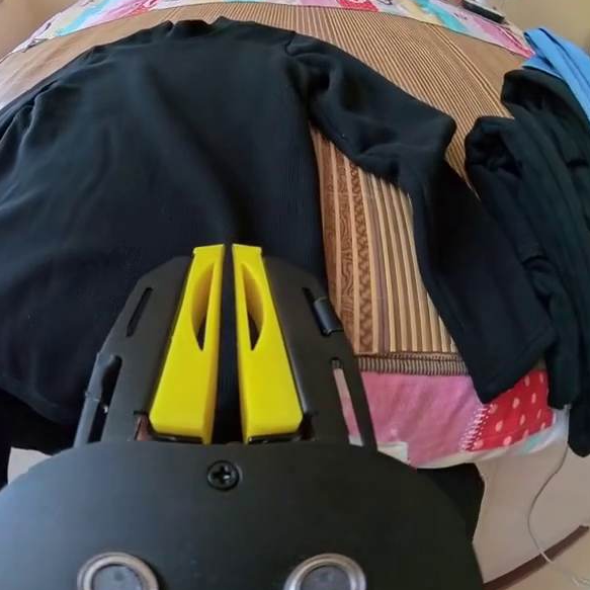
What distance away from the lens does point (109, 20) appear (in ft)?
1.679

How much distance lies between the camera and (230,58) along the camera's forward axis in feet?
1.123

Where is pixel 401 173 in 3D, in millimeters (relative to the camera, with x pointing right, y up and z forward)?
(104, 108, 244)

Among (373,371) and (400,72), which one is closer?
(373,371)

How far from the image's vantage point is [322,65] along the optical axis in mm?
327

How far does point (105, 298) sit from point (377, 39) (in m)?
0.736

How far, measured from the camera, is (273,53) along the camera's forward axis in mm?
341

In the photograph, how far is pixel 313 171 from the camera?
26.8cm

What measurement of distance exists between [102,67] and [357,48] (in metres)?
0.516

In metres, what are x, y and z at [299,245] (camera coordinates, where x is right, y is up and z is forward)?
(0.004, 0.043, 0.243)

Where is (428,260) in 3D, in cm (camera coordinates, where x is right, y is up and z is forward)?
(11.3, 2.6, 22.7)

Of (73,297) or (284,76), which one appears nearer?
(73,297)

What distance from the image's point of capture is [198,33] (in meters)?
0.381

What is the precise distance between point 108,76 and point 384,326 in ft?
1.817

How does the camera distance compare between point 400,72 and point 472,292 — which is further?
point 400,72

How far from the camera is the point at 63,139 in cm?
25.3

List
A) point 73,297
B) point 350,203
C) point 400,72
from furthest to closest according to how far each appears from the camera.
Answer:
1. point 400,72
2. point 350,203
3. point 73,297

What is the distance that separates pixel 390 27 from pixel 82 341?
36.60 inches

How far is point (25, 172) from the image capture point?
232mm

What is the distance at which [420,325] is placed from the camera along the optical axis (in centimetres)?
23.1

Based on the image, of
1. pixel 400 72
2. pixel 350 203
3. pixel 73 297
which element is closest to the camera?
pixel 73 297

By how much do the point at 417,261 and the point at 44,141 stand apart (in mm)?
494

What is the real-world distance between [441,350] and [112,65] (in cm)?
65.1
